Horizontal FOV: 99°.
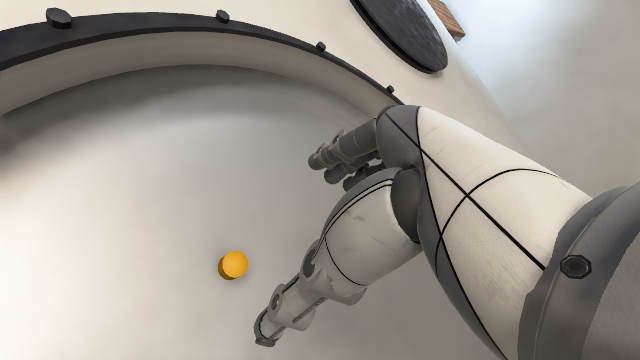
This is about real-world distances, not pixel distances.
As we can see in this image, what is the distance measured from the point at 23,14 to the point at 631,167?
9.644 ft

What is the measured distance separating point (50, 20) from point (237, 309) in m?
0.299

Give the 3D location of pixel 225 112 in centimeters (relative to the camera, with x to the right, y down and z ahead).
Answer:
(-13.2, -9.5, 38.4)

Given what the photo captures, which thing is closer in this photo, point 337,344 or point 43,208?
point 43,208

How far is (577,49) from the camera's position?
1.907 m

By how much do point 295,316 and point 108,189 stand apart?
24.1 cm

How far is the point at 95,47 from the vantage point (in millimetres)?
262

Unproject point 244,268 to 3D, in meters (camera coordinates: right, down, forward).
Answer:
(-0.079, 0.093, 0.287)

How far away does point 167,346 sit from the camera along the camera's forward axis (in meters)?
0.239

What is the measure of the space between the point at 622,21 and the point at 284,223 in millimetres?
2632

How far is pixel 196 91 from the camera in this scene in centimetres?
37.1

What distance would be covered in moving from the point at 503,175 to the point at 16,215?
12.88 inches

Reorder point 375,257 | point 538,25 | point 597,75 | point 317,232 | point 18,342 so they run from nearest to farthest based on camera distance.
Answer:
point 375,257, point 18,342, point 317,232, point 597,75, point 538,25

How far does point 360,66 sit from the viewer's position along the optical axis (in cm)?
72.4

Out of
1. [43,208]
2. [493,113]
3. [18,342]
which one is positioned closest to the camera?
[18,342]

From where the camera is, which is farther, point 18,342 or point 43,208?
point 43,208

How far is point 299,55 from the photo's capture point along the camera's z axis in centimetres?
44.8

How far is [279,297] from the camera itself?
0.134 meters

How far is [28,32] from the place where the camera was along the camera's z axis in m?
0.211

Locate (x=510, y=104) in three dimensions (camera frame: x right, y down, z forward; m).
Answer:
(1.558, -0.617, 2.240)

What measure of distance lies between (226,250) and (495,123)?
4.558ft

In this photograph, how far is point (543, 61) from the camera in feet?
6.689

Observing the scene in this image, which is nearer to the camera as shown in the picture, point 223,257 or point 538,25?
point 223,257
